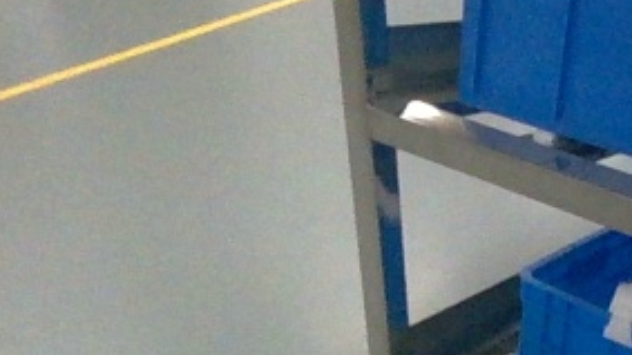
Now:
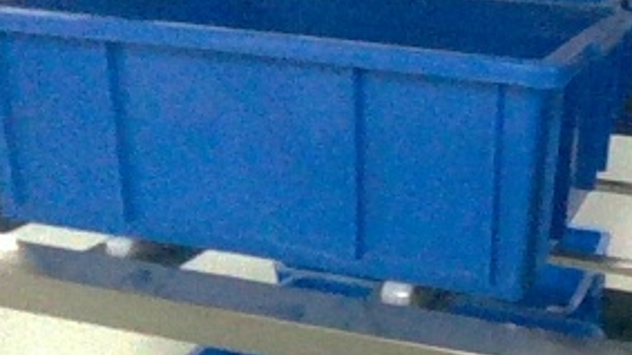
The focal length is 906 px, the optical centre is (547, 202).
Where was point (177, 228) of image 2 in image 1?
[596, 130]
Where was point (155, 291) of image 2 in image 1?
[573, 173]
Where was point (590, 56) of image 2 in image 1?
out of view
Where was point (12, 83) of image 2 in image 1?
out of view
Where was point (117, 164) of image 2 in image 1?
[559, 70]
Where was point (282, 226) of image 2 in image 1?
out of view
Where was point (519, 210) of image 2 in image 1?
out of view
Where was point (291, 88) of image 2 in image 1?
out of view
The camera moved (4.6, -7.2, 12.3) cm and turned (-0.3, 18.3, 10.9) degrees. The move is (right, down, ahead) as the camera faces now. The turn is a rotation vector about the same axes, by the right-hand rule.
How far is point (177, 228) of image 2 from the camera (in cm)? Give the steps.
Same point in image 1: (596, 130)
Lens distortion: small
With the camera's turn undone = (596, 130) rotated by (0.3, -18.3, -10.9) degrees = (287, 143)
Disparity in x = 287 − 177 = 110 px
Pixels from centre = 287 − 547 = -260 px
Depth = (focal length × move right − pixels from centre × move ahead) ÷ disparity = (906 × 4.6 − (-260) × 12.3) ÷ 110 = (4167.6 − (-3198)) ÷ 110 = 7365.6 ÷ 110 = 67.0 cm
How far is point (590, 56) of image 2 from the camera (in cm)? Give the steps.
Same point in image 1: out of view, so can't triangulate
Estimated depth ≈ 64.0 cm
